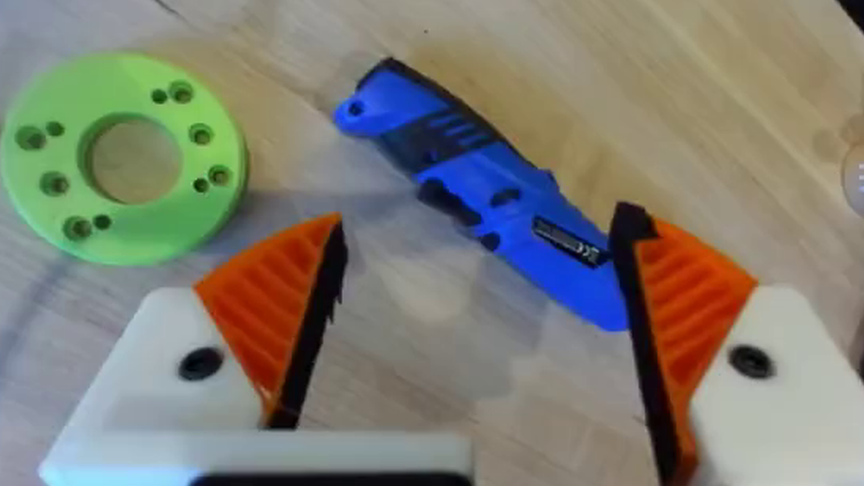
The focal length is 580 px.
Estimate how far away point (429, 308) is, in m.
0.313
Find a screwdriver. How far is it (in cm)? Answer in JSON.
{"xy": [480, 191], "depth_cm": 28.8}
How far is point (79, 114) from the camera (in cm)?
23.5
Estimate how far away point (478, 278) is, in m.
0.326
